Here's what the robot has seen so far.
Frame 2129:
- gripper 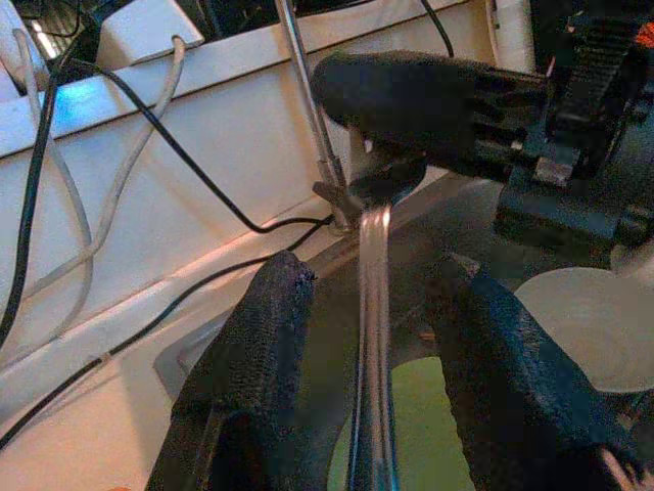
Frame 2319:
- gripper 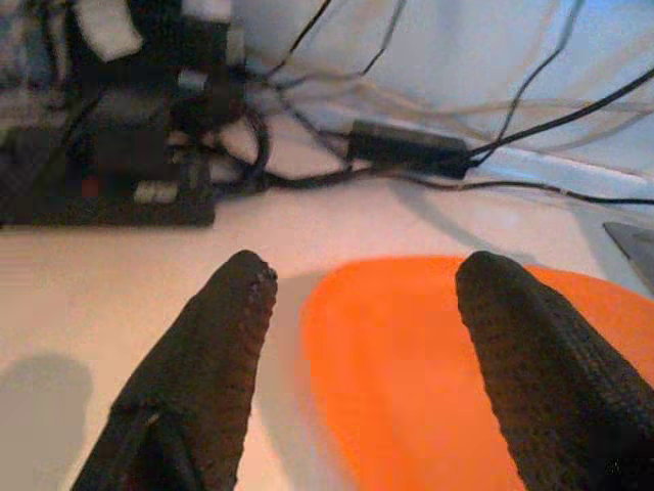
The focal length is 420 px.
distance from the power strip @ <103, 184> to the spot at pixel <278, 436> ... 19 cm
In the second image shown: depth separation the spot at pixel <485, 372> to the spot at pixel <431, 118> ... 38 cm
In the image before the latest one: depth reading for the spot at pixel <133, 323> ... 42 cm
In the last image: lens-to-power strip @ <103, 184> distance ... 26 cm
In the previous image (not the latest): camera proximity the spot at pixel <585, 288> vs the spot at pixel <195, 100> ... the spot at pixel <195, 100>
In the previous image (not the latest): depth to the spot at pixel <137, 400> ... 35 cm
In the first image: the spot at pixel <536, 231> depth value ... 12 cm
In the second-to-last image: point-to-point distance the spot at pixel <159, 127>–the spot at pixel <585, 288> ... 49 cm
